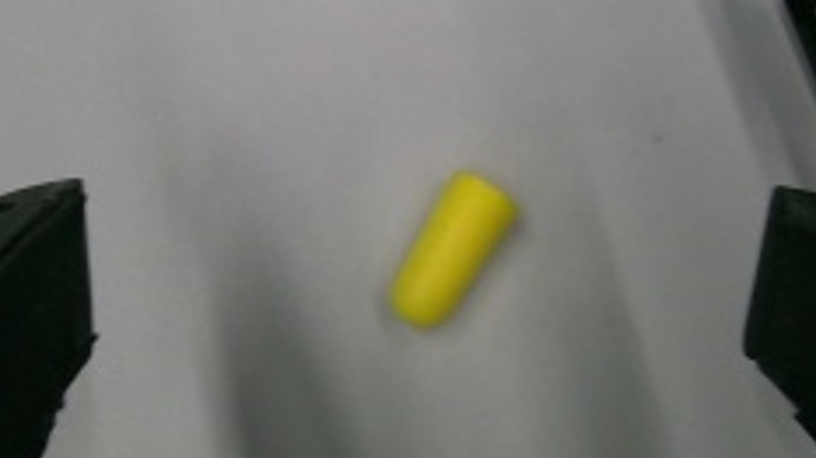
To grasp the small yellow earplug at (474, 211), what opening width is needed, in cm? 1.1 cm
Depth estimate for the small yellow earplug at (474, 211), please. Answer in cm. 11.7 cm
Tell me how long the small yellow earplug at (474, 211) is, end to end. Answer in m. 0.025 m
